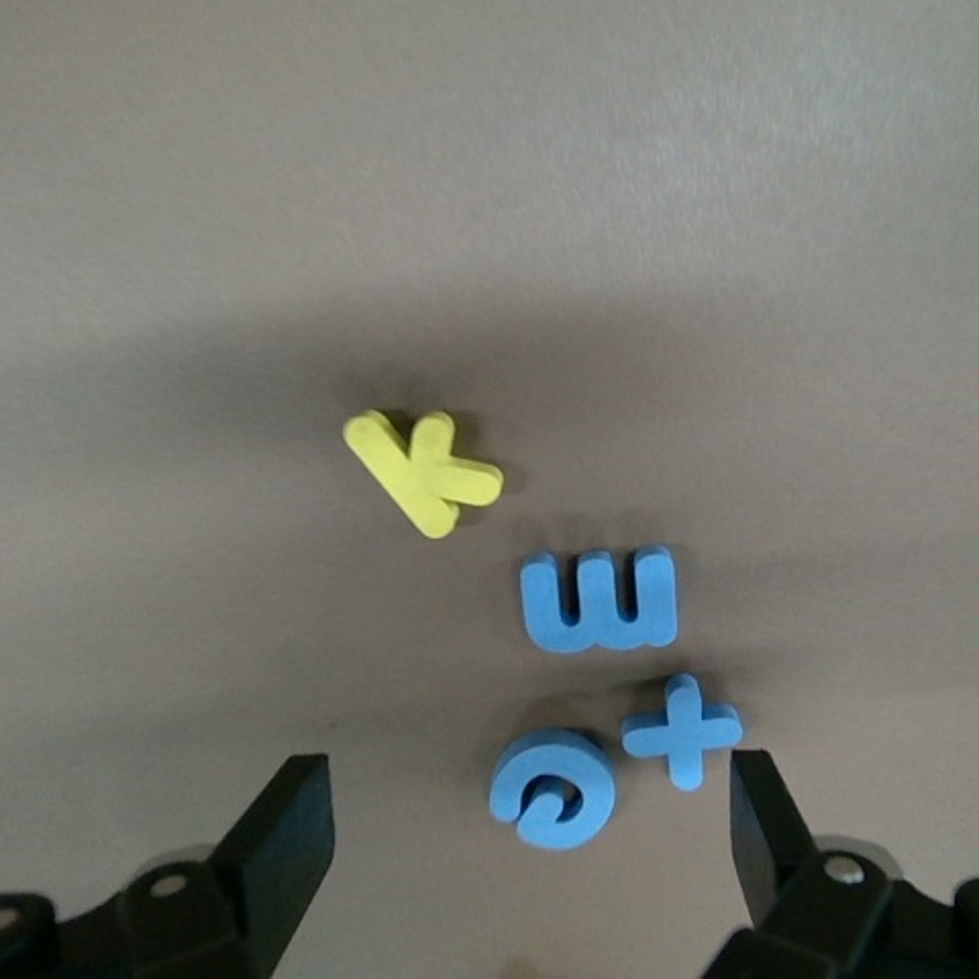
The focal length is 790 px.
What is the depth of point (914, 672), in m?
0.198
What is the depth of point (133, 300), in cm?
17.6
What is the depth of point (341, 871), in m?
0.219
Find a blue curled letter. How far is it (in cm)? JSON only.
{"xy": [551, 784], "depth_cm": 20.5}
